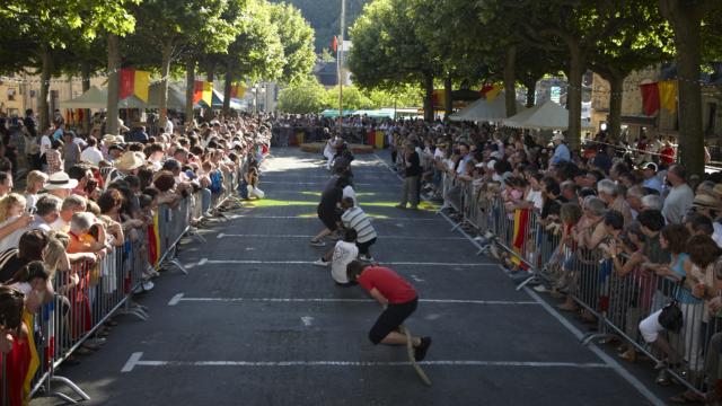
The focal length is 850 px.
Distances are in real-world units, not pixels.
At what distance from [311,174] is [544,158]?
1214 centimetres

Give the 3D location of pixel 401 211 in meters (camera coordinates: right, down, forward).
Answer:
(1.04, 0.22, 22.06)

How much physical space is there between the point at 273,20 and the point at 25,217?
190ft

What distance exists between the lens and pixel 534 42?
2627 centimetres

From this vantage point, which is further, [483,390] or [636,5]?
[636,5]

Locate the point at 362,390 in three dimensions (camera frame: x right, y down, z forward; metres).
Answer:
(0.02, 1.88, 8.49)

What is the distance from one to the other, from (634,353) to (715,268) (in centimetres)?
195

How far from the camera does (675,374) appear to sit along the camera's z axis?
845 cm

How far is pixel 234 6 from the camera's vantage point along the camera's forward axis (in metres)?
33.2

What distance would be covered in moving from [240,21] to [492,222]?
804 inches

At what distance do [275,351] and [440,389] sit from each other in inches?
82.9

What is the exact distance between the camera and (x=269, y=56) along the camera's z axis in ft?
158

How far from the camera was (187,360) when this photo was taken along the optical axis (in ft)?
30.5

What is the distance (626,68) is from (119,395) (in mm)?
29367

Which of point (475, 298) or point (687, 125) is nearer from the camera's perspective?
point (475, 298)

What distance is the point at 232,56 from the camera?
47312 millimetres

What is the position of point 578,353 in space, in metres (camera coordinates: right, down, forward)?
(2.55, 1.77, 9.95)

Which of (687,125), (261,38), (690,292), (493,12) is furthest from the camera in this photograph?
(261,38)

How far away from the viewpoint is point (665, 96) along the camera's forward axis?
2234cm

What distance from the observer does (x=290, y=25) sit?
6594cm

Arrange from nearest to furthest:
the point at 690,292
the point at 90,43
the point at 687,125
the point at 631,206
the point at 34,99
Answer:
the point at 690,292 → the point at 631,206 → the point at 687,125 → the point at 90,43 → the point at 34,99

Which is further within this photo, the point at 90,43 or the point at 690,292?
the point at 90,43

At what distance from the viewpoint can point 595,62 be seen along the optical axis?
34.0m
